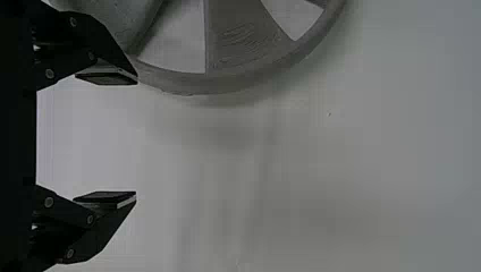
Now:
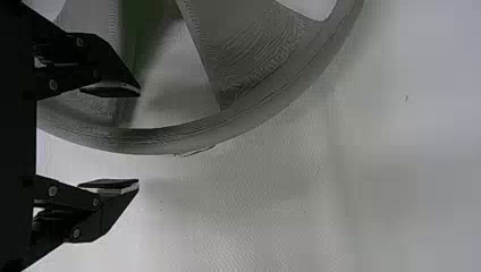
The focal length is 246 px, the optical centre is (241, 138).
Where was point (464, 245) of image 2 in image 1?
[325, 216]
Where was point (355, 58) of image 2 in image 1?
[308, 74]
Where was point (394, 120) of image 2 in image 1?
[316, 125]
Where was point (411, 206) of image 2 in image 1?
[304, 183]
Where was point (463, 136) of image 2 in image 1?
[352, 150]
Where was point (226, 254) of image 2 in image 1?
[173, 173]
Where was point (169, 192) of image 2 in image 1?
[148, 117]
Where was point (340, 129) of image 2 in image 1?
[280, 118]
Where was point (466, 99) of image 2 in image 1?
[364, 128]
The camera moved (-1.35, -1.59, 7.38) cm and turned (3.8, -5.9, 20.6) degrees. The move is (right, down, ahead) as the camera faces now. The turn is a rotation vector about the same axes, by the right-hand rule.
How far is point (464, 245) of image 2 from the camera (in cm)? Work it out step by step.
Same point in image 1: (325, 216)
Lens distortion: small
Corrected for the turn = (325, 216) rotated by (-3.8, 5.9, -20.6) degrees = (383, 196)
Parallax in x = 383 - 464 = -81 px
Pixels from centre = 383 - 241 = 142 px
Depth = (focal length * move right - pixels from centre * move ahead) / parallax = (246 * (-1.35) - 142 * 7.38) / (-81) = (-332.1 - 1047.96) / (-81) = -1380.06 / (-81) = 17.0 cm
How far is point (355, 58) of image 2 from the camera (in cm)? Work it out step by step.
Same point in image 1: (308, 74)
Lens distortion: small
Corrected for the turn = (308, 74) rotated by (-3.8, 5.9, -20.6) degrees = (309, 65)
Parallax in x = 309 - 355 = -46 px
Pixels from centre = 309 - 241 = 68 px
Depth = (focal length * move right - pixels from centre * move ahead) / parallax = (246 * (-1.35) - 68 * 7.38) / (-46) = (-332.1 - 501.84) / (-46) = -833.94 / (-46) = 18.1 cm
